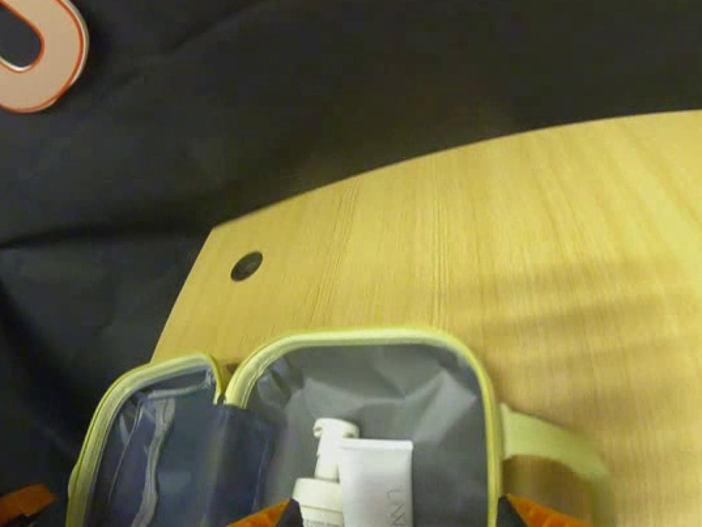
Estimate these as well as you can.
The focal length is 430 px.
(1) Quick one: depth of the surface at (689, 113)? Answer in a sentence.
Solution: Seen from the camera, the surface at (689, 113) lies at a depth of 391 millimetres.
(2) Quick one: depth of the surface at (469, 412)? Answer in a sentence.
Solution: Seen from the camera, the surface at (469, 412) lies at a depth of 264 millimetres.
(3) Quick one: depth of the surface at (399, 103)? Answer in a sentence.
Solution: Seen from the camera, the surface at (399, 103) lies at a depth of 435 millimetres.
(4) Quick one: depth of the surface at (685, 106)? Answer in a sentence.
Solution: Seen from the camera, the surface at (685, 106) lies at a depth of 353 millimetres.
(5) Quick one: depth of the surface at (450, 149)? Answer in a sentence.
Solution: Seen from the camera, the surface at (450, 149) lies at a depth of 487 millimetres.
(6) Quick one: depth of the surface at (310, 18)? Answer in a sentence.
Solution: Seen from the camera, the surface at (310, 18) lies at a depth of 345 millimetres.
